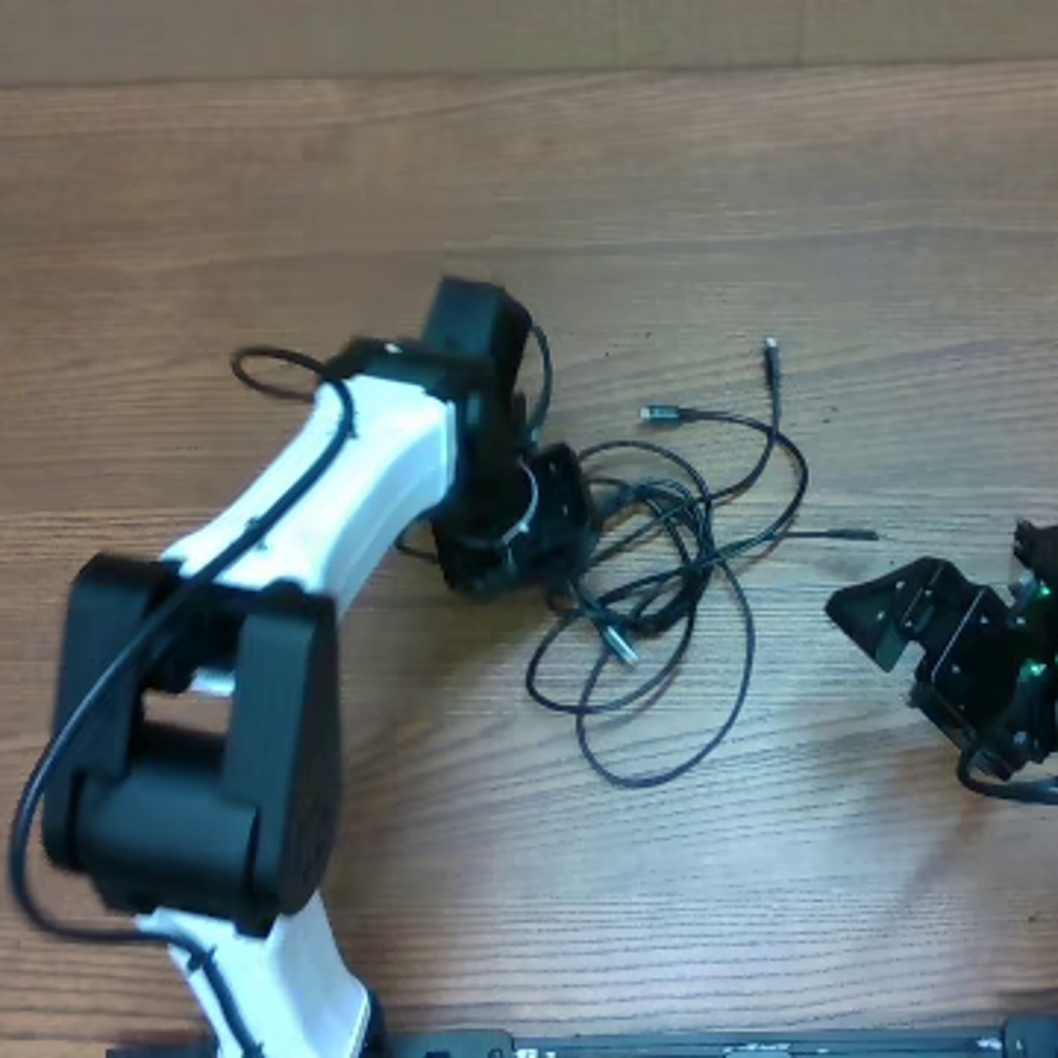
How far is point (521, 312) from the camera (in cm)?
76.7
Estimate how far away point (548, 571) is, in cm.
82.3
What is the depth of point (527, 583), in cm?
83.0
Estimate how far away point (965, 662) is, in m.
0.718
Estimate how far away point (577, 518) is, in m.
0.802
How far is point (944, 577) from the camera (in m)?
0.731
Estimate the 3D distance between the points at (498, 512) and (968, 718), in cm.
28.5
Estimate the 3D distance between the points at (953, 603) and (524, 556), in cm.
25.5
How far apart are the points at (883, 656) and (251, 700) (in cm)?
36.0
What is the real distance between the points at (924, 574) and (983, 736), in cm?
9.5
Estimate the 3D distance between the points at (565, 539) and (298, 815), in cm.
33.7
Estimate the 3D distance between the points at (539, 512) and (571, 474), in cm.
3.5
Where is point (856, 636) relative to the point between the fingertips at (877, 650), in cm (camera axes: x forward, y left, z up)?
-6.9, 2.2, 1.4
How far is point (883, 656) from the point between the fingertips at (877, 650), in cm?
9.9
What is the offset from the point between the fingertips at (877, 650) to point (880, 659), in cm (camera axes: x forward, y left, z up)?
-9.9, 1.3, 0.4
